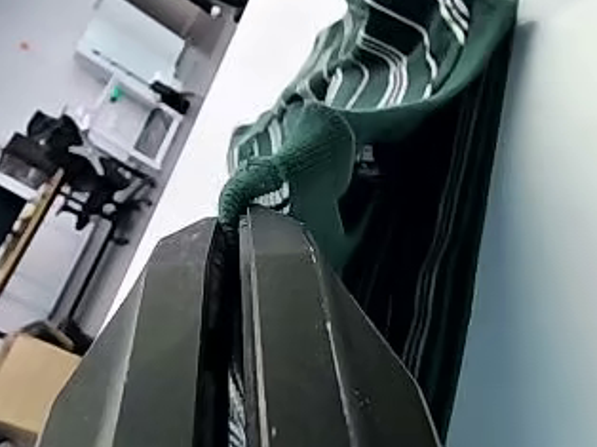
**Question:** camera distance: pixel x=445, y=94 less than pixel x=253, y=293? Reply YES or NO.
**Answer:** NO

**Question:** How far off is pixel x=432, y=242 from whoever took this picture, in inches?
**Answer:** 7.8 inches

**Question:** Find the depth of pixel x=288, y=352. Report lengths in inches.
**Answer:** 2.4 inches

